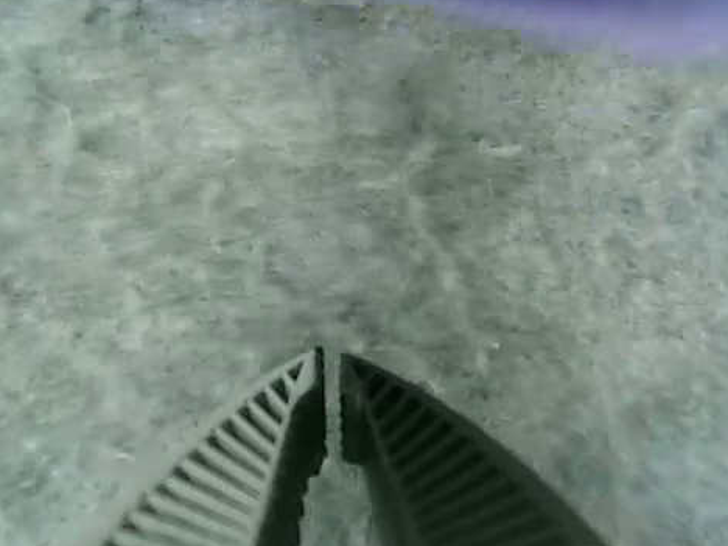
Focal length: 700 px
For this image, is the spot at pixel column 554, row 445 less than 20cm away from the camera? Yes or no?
Yes
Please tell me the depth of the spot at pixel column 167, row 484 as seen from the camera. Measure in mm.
I'd say 93mm.
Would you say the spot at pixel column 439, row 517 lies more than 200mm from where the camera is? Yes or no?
No
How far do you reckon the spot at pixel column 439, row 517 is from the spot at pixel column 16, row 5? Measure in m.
approx 0.16m
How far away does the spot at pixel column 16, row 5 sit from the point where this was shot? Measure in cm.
I'd say 17cm.
